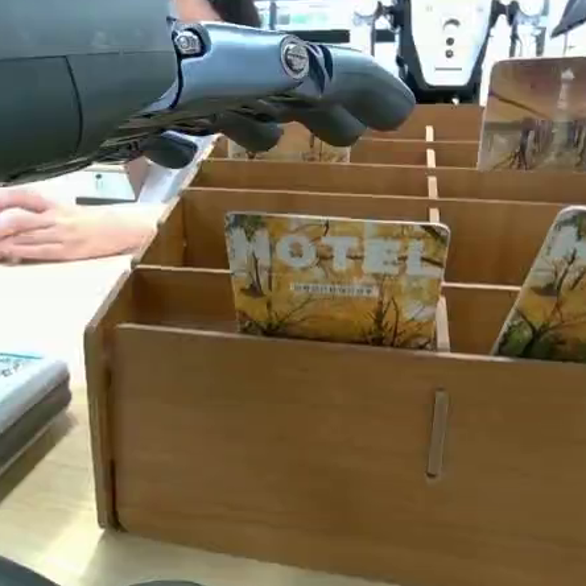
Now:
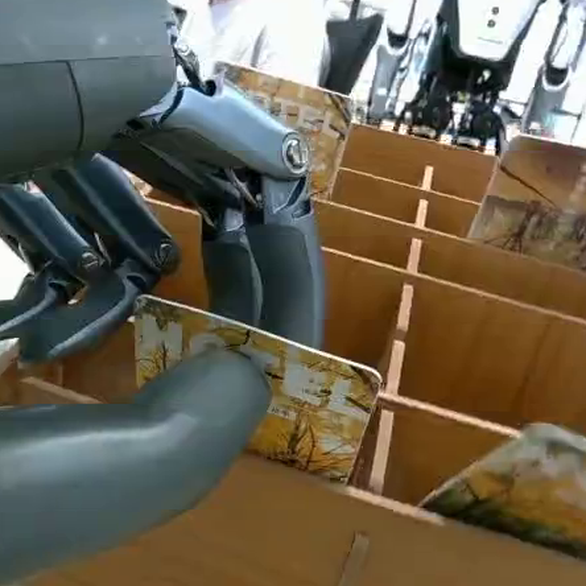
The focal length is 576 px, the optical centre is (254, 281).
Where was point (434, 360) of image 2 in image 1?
[473, 275]
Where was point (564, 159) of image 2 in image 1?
[543, 72]
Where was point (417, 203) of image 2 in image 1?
[425, 153]
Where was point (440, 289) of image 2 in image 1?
[461, 207]
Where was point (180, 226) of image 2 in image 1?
[219, 204]
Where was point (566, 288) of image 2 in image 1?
[576, 189]
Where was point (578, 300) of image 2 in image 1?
out of view
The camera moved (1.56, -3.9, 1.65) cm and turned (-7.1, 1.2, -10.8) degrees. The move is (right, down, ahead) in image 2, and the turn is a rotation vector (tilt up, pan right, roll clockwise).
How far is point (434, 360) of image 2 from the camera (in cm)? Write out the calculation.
Match in image 1: (473, 275)
Lens distortion: small
Corrected for the turn = (473, 275) rotated by (7.1, -1.2, 10.8) degrees = (464, 244)
Parallax in y = 244 - 360 = -116 px
Pixels from centre = 244 - 281 = -37 px
Depth = (focal length * move down - pixels from centre * move ahead) / parallax = (576 * (-3.9) - (-37) * 1.65) / (-116) = (-2246.4 - (-61.05)) / (-116) = -2185.35 / (-116) = 18.8 cm
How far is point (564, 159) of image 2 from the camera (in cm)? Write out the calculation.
Match in image 1: (543, 72)
Lens distortion: small
Corrected for the turn = (543, 72) rotated by (7.1, -1.2, 10.8) degrees = (584, 51)
Parallax in y = 51 - 159 = -108 px
Pixels from centre = 51 - 281 = -230 px
Depth = (focal length * move down - pixels from centre * move ahead) / parallax = (576 * (-3.9) - (-230) * 1.65) / (-108) = (-2246.4 - (-379.5)) / (-108) = -1866.9 / (-108) = 17.3 cm
